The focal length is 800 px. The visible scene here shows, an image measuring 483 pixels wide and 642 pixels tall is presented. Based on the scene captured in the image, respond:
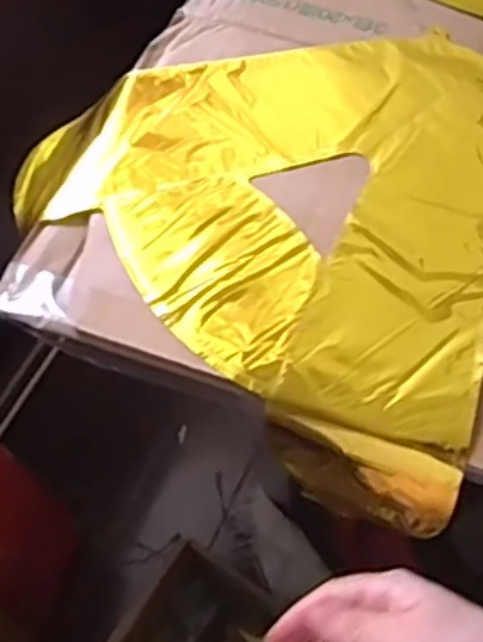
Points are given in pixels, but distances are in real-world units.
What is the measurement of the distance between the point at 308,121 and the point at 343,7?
0.414 ft

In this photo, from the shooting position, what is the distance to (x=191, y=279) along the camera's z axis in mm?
481

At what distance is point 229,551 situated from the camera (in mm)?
1225

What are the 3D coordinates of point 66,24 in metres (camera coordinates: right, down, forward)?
(-0.223, -0.384, 1.025)

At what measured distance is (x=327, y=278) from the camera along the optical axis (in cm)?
47.4

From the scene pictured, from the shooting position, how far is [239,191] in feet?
1.64

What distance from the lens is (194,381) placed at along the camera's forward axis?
1.513ft

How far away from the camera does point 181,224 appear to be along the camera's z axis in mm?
495

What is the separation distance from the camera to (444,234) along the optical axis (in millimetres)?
479

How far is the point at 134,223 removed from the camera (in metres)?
0.49

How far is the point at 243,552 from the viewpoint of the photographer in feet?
4.01

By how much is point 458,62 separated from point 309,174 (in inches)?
5.83

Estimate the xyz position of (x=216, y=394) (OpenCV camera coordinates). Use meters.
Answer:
(-0.011, 0.038, 0.464)

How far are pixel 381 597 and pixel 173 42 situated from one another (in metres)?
0.39

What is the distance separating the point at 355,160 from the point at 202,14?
18.7 cm

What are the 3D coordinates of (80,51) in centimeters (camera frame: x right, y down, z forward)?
(-21.0, -35.8, 105.3)

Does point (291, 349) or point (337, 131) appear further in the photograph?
point (337, 131)

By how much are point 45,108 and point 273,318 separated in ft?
2.35

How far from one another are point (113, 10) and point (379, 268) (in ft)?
2.37
